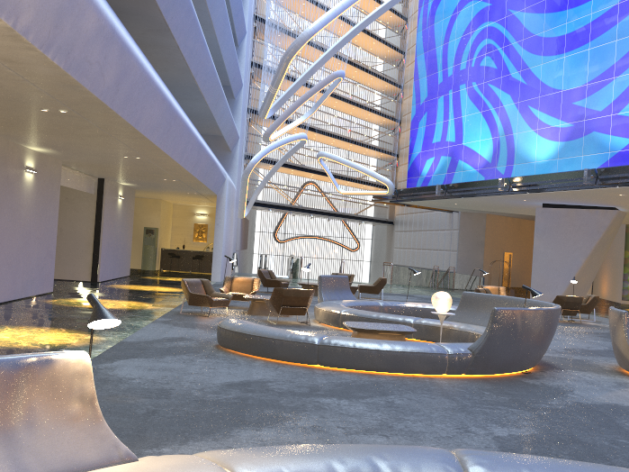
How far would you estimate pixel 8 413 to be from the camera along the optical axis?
12.8 feet

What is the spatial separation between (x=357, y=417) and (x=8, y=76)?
5.81 m

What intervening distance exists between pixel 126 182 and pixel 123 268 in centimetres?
404

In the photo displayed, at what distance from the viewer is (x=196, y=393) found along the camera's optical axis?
8479mm

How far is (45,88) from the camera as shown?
10.3 m

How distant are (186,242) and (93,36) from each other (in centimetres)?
3407

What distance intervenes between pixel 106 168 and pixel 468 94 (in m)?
19.6

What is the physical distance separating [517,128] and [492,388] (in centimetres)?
2403

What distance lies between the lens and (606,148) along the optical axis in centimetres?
2748

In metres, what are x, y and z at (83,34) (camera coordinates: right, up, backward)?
(-2.62, 2.28, -8.99)

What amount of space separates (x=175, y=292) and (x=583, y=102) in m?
16.0

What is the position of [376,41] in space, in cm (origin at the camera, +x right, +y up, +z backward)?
(445, 1392, -5739)

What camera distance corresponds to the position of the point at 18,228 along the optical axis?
57.9ft

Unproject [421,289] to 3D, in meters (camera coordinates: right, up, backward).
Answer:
(5.00, -2.50, -37.37)

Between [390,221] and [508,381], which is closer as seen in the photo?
[508,381]

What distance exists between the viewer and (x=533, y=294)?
38.6ft

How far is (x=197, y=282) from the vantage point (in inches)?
694

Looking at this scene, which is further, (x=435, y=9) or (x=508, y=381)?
(x=435, y=9)

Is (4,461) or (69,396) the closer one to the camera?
(4,461)

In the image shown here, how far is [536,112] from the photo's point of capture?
31.4 meters

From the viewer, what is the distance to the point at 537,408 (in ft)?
29.5

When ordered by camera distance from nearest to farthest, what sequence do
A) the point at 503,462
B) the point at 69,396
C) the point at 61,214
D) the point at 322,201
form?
the point at 69,396
the point at 503,462
the point at 61,214
the point at 322,201

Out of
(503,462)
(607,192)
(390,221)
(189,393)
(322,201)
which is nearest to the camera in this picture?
(503,462)
